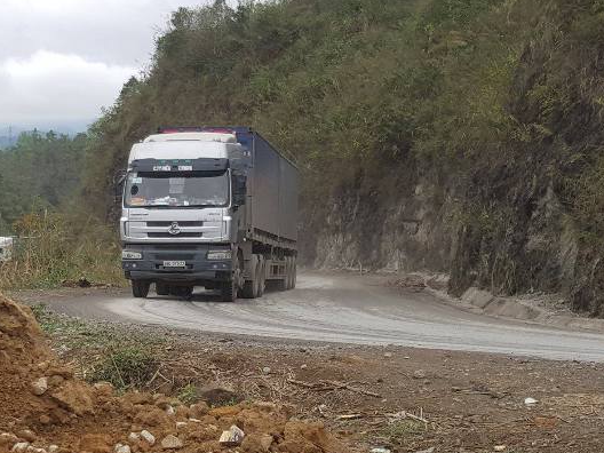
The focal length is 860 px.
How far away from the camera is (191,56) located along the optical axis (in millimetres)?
64077

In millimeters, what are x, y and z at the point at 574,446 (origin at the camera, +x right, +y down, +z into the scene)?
(1861, 1503, 5936)

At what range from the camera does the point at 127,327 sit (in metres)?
12.2

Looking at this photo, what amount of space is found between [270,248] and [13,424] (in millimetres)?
18538

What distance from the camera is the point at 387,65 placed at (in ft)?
136

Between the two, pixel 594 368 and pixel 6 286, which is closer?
pixel 594 368

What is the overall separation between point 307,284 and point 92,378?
22.4m

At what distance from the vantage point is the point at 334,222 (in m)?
42.4

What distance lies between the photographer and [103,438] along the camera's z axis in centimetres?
543

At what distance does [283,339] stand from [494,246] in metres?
10.3

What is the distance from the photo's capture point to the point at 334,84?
46.9 m

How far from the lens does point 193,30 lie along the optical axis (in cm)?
6520

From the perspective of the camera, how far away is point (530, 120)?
2114cm

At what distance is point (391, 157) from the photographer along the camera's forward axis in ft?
129

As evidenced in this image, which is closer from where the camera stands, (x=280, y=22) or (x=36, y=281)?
(x=36, y=281)

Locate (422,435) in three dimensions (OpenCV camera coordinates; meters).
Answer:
(0.89, 1.53, 6.38)

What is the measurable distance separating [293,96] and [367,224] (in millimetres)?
13630

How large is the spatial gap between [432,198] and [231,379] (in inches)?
1117

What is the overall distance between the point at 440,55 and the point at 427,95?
1.94 metres

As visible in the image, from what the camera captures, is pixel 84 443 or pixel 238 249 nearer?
pixel 84 443

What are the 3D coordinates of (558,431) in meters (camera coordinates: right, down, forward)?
(1.85, 1.48, 6.27)

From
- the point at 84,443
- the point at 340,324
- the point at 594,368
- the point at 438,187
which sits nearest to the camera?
the point at 84,443

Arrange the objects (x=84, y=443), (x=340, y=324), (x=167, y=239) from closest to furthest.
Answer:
(x=84, y=443), (x=340, y=324), (x=167, y=239)
